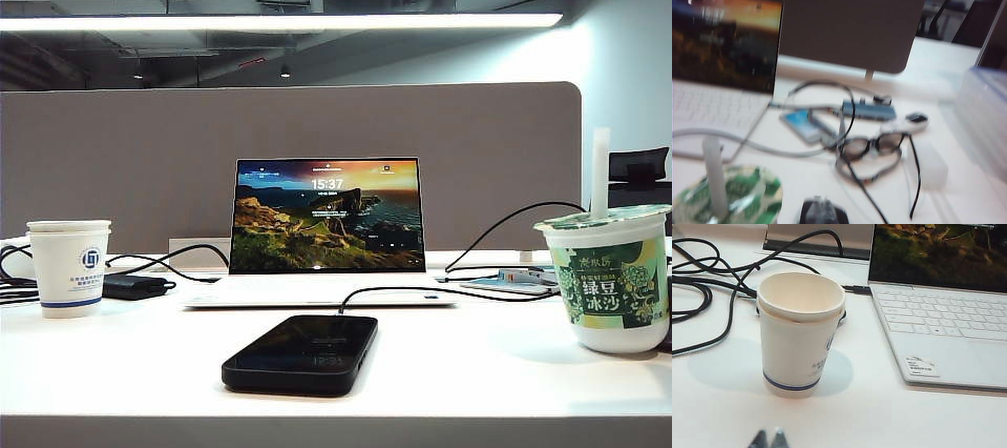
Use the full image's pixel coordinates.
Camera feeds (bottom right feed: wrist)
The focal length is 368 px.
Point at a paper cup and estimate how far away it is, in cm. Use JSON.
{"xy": [799, 332], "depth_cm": 28.4}
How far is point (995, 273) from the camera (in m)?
0.552
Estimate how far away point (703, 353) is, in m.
0.367
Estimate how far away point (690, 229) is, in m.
0.667
